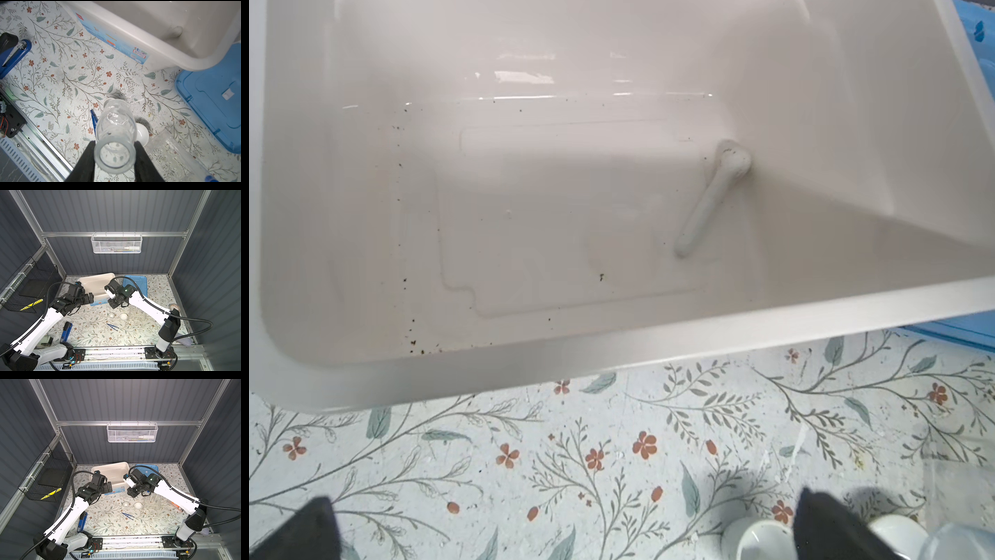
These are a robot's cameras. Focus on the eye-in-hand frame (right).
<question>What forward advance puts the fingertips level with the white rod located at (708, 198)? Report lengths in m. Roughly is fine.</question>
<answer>0.29 m</answer>
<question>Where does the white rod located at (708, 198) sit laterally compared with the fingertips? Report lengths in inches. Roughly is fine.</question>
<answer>Right 5 in</answer>
